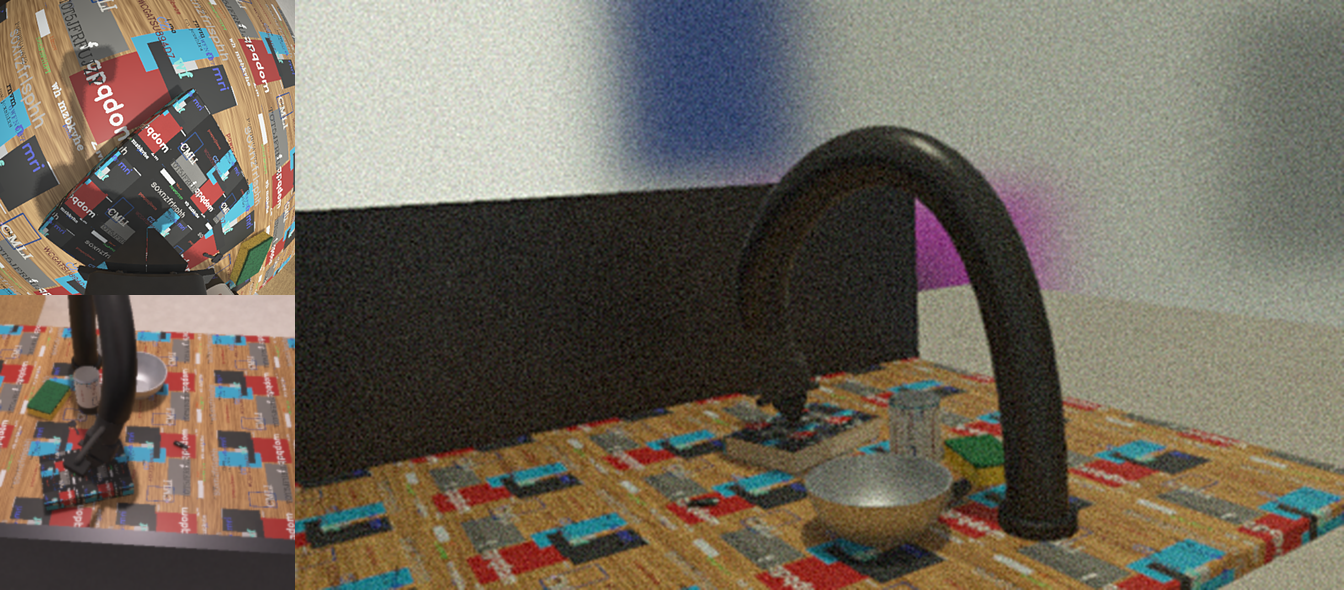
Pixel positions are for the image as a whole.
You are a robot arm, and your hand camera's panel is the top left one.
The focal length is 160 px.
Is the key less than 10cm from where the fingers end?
No.
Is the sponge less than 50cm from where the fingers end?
Yes.
